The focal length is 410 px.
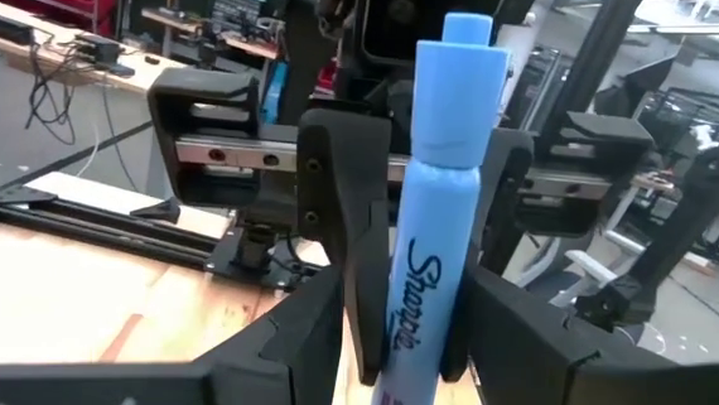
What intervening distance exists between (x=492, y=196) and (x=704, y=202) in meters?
0.663

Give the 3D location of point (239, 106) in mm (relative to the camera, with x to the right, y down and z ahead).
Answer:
(-44, -35, 151)

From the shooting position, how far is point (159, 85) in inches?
5.17

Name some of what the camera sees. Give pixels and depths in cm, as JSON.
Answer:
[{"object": "marker", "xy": [430, 236], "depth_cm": 8.7}]

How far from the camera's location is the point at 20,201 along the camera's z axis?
610mm

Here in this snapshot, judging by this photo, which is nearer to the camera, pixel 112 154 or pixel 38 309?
pixel 38 309

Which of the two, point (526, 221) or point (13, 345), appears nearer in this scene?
point (526, 221)

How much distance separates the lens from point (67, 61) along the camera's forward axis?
5.378 feet

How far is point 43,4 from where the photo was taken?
11.906 feet

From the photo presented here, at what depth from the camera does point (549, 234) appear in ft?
0.601

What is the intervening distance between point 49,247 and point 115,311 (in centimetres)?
16.0

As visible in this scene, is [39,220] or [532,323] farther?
[39,220]

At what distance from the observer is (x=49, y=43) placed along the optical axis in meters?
1.740

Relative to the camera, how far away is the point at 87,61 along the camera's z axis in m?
1.683

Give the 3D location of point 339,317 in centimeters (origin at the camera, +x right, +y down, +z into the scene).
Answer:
(-0.4, 2.7, 9.4)

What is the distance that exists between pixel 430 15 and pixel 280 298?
54.6 centimetres

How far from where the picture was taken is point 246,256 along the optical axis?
2.046 ft

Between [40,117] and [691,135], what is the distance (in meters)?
5.902
